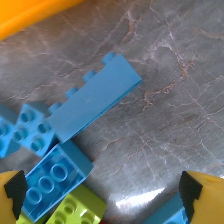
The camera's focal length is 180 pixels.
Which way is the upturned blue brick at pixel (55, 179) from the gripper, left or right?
To line up with the upturned blue brick at pixel (55, 179), the gripper must shift left.
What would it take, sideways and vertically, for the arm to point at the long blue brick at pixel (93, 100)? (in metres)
To face the long blue brick at pixel (93, 100) head-on, the hand should translate 0.005m to the left and 0.029m up.
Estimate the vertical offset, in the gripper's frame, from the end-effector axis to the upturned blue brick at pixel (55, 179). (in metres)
For the arm to point straight at the upturned blue brick at pixel (55, 179), its up/down shift in the gripper's own frame is 0.032m down.
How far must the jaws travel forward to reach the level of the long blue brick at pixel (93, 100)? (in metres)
Ignoring sideways offset, the long blue brick at pixel (93, 100) is ahead of the fingertips along the tool axis by 0.034m.
